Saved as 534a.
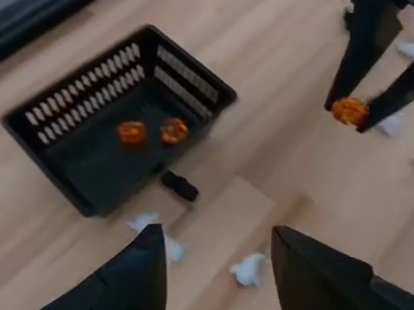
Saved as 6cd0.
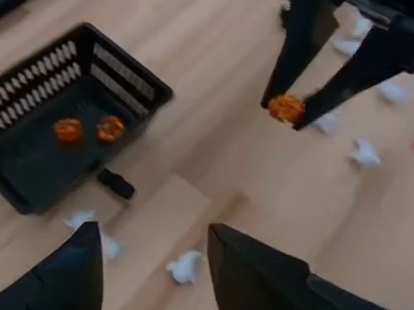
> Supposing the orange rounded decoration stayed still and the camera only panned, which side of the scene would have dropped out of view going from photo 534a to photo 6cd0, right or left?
left
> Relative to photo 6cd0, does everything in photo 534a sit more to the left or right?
right
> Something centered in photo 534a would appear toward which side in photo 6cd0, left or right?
left
